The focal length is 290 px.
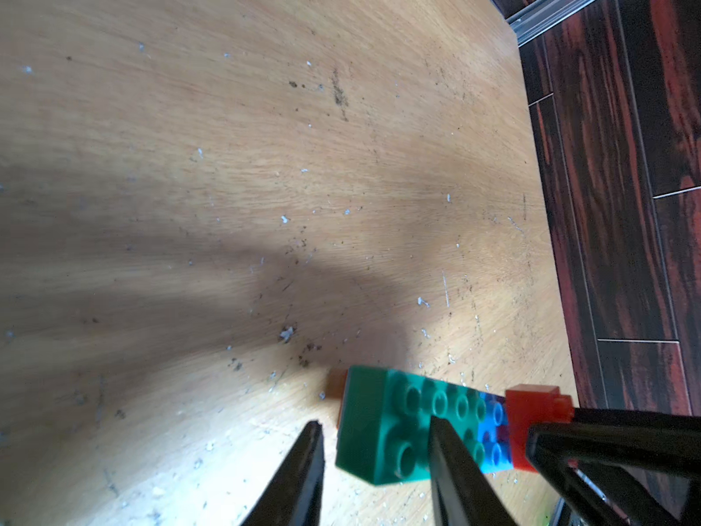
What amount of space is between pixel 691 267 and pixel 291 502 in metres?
0.666

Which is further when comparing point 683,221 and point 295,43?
point 683,221

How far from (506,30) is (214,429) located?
0.679 meters

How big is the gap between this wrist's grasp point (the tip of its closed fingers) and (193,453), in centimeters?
7.8

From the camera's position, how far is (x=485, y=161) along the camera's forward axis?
1.192 feet

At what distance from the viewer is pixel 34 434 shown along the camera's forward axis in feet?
0.319

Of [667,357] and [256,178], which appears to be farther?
[667,357]

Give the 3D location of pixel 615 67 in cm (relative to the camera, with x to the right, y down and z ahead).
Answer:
(45.2, -31.3, 47.4)

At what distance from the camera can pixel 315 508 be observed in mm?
84

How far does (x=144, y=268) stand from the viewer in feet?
0.396

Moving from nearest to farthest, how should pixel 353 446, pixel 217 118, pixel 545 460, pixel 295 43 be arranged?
1. pixel 353 446
2. pixel 545 460
3. pixel 217 118
4. pixel 295 43

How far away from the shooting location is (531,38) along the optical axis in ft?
1.831

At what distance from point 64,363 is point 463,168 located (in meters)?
0.334

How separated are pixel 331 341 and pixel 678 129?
62.8cm

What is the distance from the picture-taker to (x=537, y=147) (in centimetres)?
56.5

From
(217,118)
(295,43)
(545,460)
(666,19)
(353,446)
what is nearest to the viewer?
(353,446)

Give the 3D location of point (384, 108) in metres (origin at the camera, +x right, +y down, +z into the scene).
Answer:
(0.028, -0.115, 0.236)

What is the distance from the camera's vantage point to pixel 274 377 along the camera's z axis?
149mm

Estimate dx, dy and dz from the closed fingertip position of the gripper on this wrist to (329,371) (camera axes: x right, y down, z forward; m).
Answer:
(-0.018, 0.007, 0.075)

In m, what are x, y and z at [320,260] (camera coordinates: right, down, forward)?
(-0.017, -0.001, 0.176)

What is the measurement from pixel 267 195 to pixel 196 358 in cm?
8.0

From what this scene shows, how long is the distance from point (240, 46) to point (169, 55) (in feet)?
0.124

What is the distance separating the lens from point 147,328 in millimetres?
119

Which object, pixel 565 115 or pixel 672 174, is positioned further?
pixel 565 115

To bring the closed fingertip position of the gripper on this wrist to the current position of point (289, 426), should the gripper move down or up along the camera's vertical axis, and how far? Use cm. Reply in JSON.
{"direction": "down", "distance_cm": 2.6}

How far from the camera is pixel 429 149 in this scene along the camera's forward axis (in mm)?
275

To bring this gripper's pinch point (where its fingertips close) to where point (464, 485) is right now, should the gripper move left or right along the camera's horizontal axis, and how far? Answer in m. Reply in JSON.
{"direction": "right", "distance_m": 0.017}
